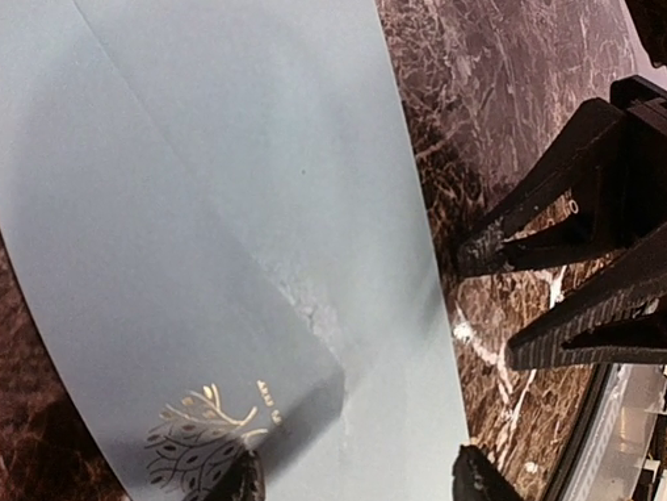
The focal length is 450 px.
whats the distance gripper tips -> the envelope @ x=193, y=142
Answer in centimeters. 8.1 cm
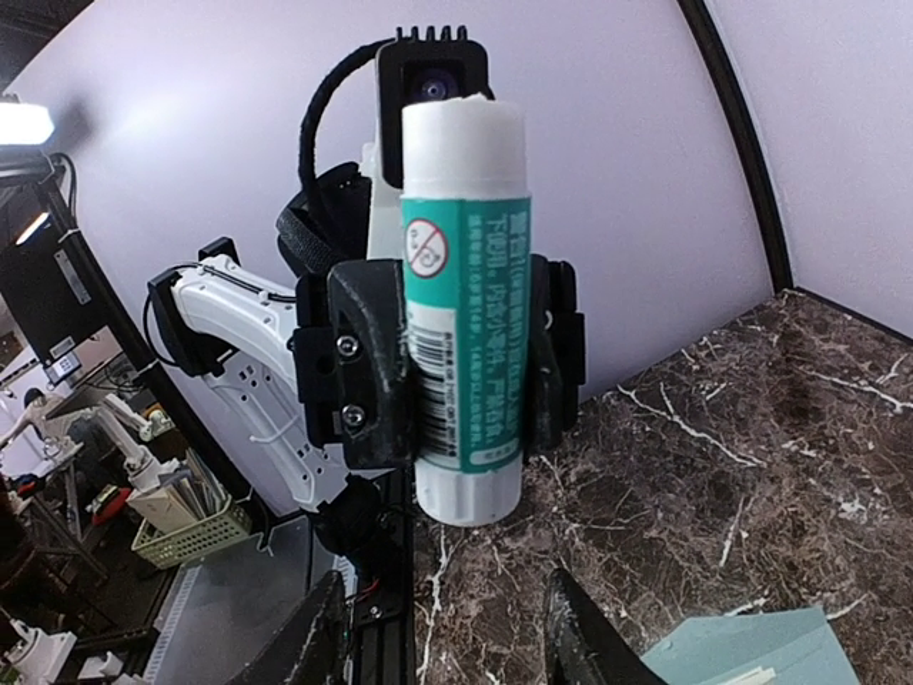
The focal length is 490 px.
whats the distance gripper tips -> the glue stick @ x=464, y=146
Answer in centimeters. 8.6 cm
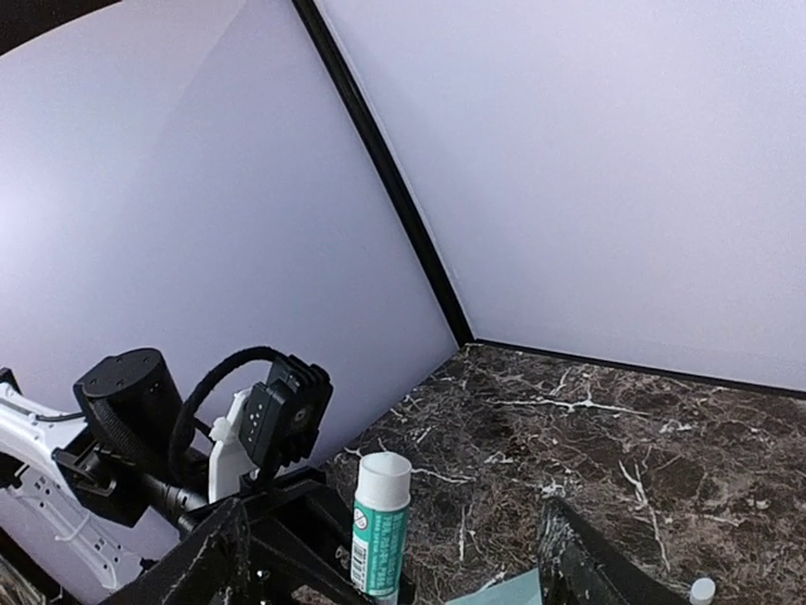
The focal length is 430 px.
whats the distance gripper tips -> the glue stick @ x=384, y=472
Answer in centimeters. 7.0 cm
